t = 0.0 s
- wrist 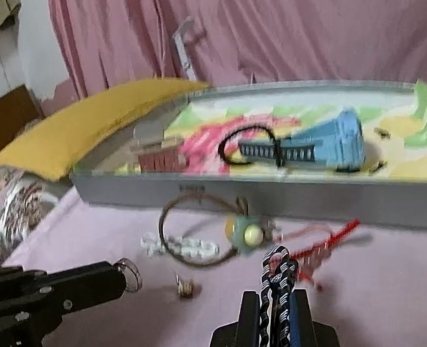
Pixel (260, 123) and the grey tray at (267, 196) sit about 19.1 centimetres from each other.
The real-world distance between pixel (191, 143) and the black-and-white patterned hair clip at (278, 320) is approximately 29.4 centimetres.
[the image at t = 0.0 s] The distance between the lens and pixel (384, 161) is 23.4 centimetres.
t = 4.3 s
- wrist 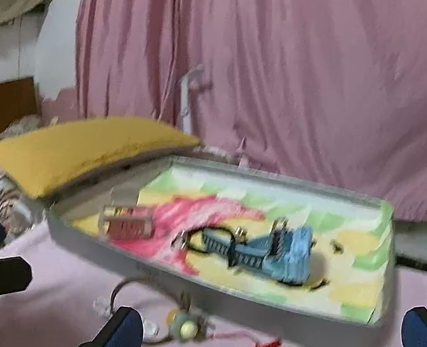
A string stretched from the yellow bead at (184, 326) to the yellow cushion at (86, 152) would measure 58.6 centimetres.
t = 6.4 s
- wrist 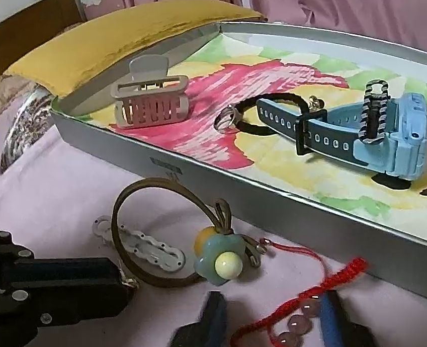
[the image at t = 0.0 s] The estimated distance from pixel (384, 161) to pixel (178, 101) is 32.8 centimetres.
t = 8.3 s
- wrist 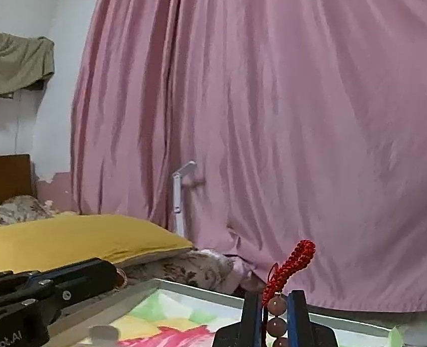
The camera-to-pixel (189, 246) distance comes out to 97.7 centimetres.
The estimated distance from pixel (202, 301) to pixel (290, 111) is 101.9 centimetres.
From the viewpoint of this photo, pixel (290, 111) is 125.9 centimetres away.
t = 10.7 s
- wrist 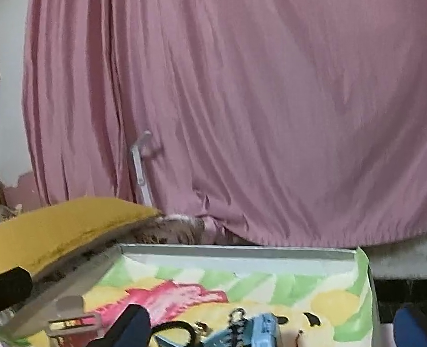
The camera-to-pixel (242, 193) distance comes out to 138.3 centimetres.
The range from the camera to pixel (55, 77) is 163.5 centimetres.
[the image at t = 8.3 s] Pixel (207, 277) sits 100.7 centimetres from the camera.
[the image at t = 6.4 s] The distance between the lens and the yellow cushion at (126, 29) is 61.3 centimetres.
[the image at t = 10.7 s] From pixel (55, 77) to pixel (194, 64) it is 93.2 centimetres.
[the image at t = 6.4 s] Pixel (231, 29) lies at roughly 37.2 centimetres from the camera.
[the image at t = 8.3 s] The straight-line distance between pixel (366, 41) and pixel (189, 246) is 104.1 centimetres.
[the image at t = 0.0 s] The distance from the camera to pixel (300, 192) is 18.6 centimetres.
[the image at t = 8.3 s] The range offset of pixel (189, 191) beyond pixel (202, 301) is 112.5 centimetres.
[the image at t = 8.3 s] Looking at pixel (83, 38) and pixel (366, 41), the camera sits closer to pixel (366, 41).
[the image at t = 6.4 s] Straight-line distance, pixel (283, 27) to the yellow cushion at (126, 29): 41.8 centimetres.
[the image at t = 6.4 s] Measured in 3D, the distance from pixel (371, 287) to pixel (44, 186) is 24.0 centimetres.
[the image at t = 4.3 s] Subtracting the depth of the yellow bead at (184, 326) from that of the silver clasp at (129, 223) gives 11.3 centimetres.
